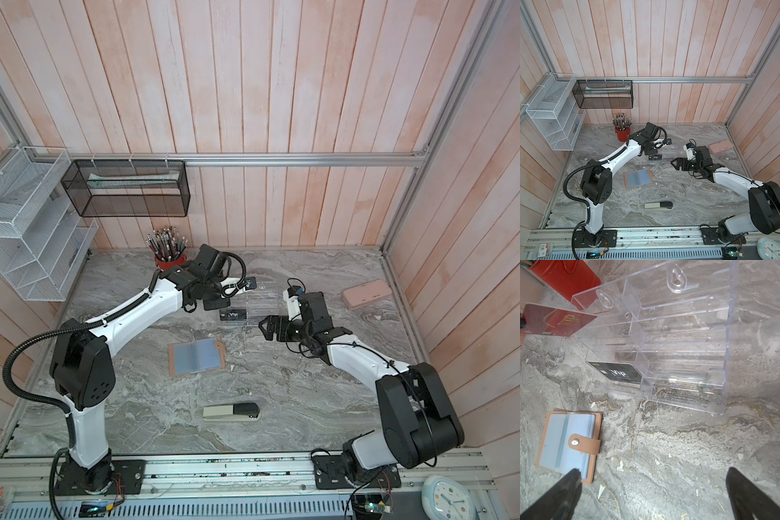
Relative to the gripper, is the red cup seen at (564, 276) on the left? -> yes
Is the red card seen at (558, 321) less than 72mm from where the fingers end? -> no
